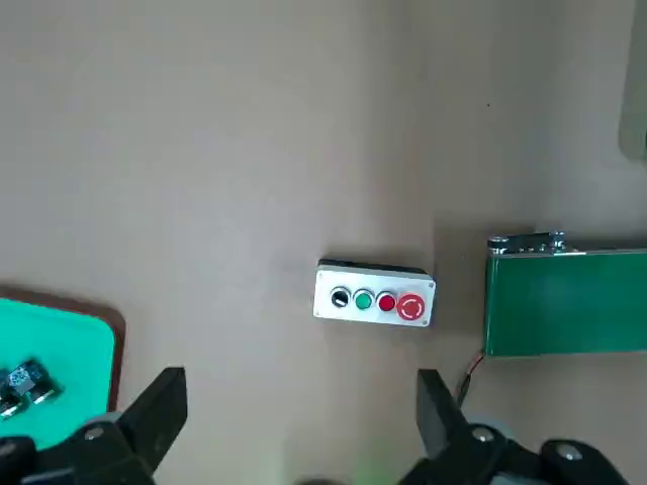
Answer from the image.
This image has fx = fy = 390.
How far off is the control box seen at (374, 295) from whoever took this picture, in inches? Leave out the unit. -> 21.9
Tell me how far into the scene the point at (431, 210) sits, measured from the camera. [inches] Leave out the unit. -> 23.7
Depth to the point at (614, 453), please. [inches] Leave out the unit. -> 27.3
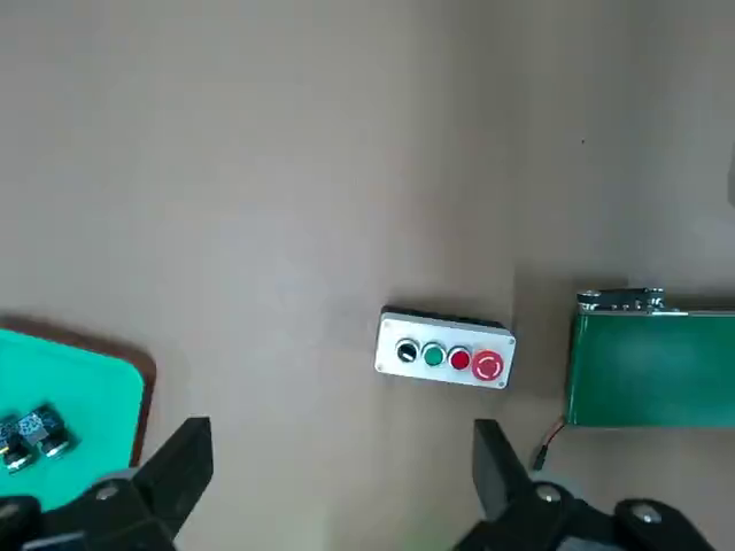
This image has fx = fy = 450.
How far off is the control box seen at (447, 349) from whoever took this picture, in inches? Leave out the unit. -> 21.9
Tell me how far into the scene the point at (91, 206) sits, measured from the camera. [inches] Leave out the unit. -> 23.3
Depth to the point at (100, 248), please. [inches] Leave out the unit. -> 23.7
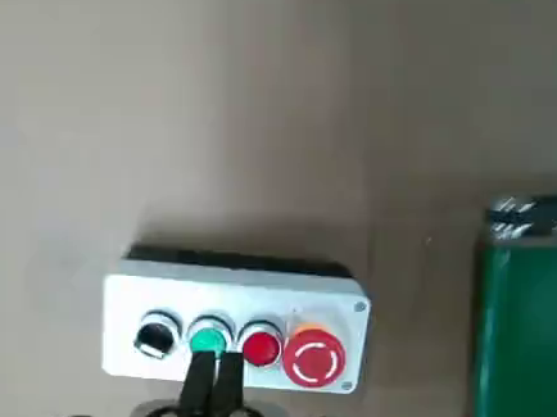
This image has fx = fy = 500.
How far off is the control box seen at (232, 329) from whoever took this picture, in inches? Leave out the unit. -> 12.5
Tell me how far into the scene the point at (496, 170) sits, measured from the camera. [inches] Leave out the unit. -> 15.0
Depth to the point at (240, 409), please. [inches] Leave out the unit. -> 4.4
